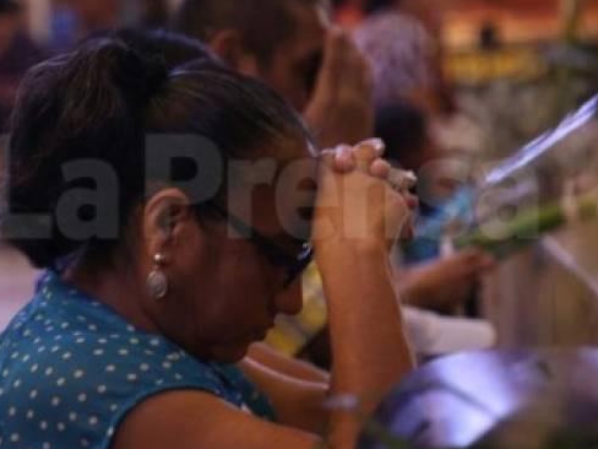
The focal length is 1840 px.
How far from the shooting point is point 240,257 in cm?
176

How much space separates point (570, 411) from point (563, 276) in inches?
83.2

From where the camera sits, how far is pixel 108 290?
1836 millimetres

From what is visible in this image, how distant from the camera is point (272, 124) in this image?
180 centimetres

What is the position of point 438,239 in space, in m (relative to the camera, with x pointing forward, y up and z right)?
(3.25, -0.03, 0.25)

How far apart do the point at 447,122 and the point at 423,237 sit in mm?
3963

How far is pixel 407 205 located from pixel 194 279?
23 centimetres

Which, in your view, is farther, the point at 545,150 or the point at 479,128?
the point at 479,128

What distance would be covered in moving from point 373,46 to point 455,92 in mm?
2780

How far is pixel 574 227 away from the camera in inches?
69.0

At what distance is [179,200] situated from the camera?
1.74m

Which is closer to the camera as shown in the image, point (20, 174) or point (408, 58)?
point (20, 174)

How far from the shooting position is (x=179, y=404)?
5.42 feet

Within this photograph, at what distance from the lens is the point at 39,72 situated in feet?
6.22

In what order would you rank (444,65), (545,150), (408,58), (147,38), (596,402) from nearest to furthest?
(596,402) → (545,150) → (147,38) → (408,58) → (444,65)

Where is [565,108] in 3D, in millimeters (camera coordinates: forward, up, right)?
(1337, 84, 194)

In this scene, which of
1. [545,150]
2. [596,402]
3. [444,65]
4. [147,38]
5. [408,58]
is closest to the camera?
[596,402]

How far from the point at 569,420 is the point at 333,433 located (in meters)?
0.57

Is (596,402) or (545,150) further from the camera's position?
(545,150)

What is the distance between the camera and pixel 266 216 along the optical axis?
5.77 ft

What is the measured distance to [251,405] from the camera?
2.01m

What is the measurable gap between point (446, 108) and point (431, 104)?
47cm

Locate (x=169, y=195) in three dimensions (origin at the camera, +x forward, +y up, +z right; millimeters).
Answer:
(1736, 27, -122)
